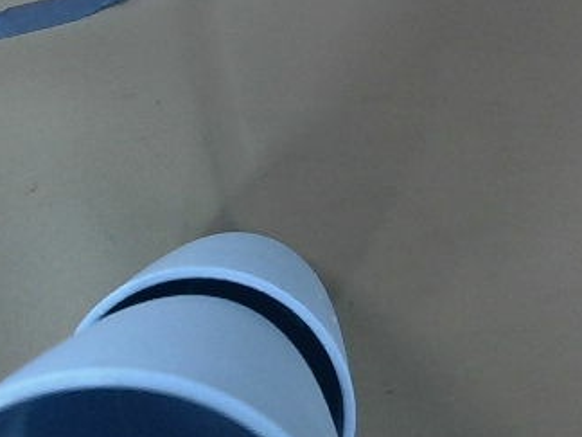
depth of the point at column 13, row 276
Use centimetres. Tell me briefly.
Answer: Depth: 31.9 centimetres.
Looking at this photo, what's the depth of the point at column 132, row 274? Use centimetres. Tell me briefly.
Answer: 31.5 centimetres from the camera.
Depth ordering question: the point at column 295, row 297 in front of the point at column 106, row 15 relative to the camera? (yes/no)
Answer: Yes
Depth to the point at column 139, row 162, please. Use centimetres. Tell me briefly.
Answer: The depth is 30.7 centimetres.
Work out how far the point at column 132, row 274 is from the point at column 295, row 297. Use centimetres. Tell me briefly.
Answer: 10.8 centimetres or so.
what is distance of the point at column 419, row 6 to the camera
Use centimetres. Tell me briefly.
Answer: Somewhere near 28.8 centimetres.
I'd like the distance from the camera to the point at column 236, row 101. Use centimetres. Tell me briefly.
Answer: Roughly 30.0 centimetres from the viewpoint.
